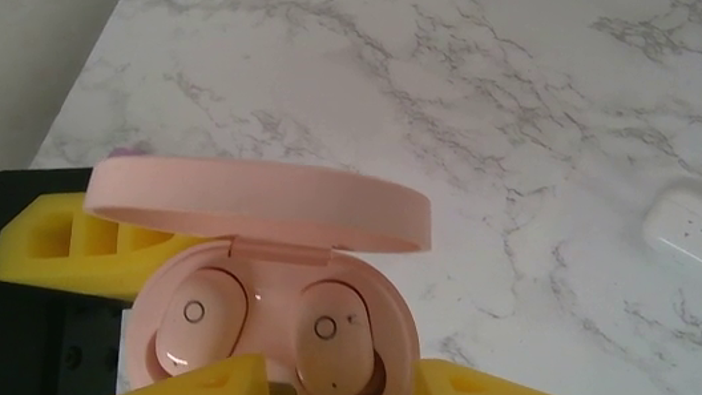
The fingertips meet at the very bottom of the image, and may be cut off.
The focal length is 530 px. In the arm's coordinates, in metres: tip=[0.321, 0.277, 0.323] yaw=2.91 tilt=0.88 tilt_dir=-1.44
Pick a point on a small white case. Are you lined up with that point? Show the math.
Small white case: pixel (700, 230)
Going straight down, the gripper lands at: (343, 378)
Offset right in the picture: about 0.121 m
Offset up in the picture: about 0.087 m
Picture right, in the arm's axes = (cos(yaw), sin(yaw)) = (cos(2.91), sin(2.91)) = (-0.973, 0.230)
Picture up, in the arm's axes = (-sin(yaw), cos(yaw)) = (-0.230, -0.973)
Move = offset right * picture right + offset up * picture up = 0.121 * (-0.973, 0.230) + 0.087 * (-0.230, -0.973) = (-0.138, -0.057) m
Goal = tip + move = (0.321, 0.277) + (-0.138, -0.057) = (0.183, 0.220) m
Length of the move = sqrt((-0.138)^2 + (-0.057)^2) = 0.149 m
Lined up (within 0.02 m)? 0.149 >= 0.02, so no
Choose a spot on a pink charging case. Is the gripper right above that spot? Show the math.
Pink charging case: pixel (273, 208)
Going straight down, the gripper lands at: (343, 378)
Offset right in the picture: about 0.004 m
Offset up in the picture: about 0.023 m
Picture right, in the arm's axes = (cos(yaw), sin(yaw)) = (cos(2.91), sin(2.91)) = (-0.973, 0.230)
Picture up, in the arm's axes = (-sin(yaw), cos(yaw)) = (-0.230, -0.973)
Move = offset right * picture right + offset up * picture up = 0.004 * (-0.973, 0.230) + 0.023 * (-0.230, -0.973) = (-0.009, -0.021) m
Goal = tip + move = (0.321, 0.277) + (-0.009, -0.021) = (0.312, 0.256) m
Length of the move = sqrt((-0.009)^2 + (-0.021)^2) = 0.023 m
Lined up (within 0.02 m)? 0.023 >= 0.02, so no
